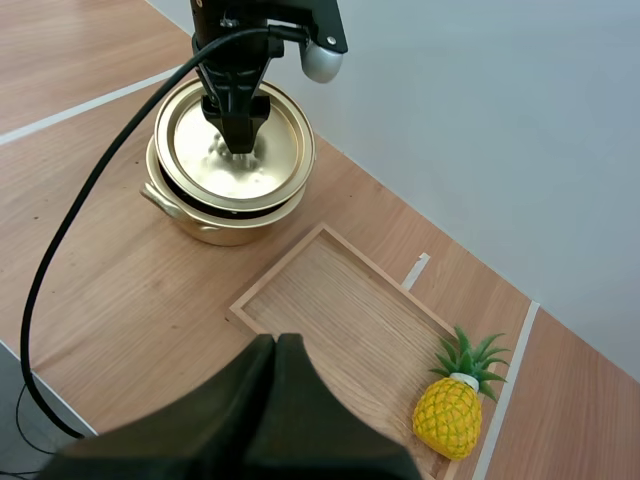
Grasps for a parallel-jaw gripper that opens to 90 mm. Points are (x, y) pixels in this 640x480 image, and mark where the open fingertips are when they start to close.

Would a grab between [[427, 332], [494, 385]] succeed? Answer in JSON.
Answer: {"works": true}

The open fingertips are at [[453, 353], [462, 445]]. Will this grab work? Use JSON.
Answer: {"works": false, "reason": "too_narrow"}

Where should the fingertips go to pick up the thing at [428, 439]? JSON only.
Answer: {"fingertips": [[424, 370], [496, 418]]}

